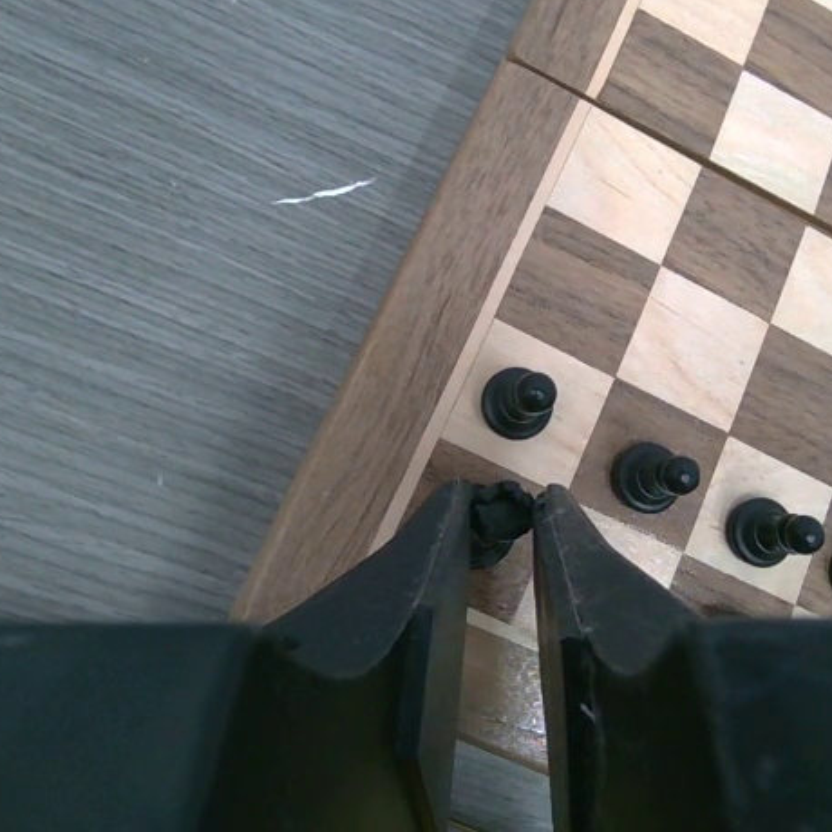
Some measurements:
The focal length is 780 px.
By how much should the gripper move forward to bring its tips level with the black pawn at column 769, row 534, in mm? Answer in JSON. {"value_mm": 7}
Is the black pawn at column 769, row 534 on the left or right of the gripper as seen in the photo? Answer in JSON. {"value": "right"}
